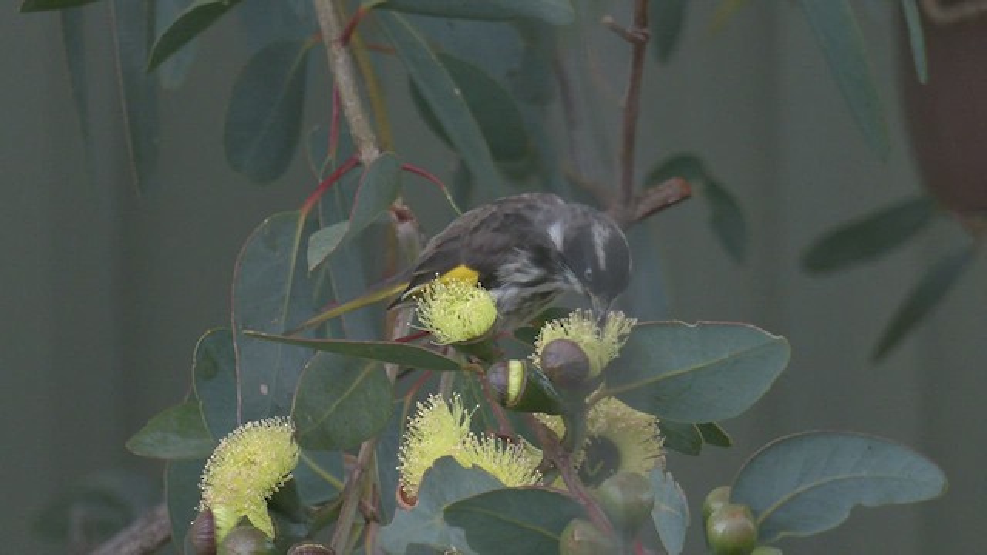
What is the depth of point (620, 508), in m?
6.50
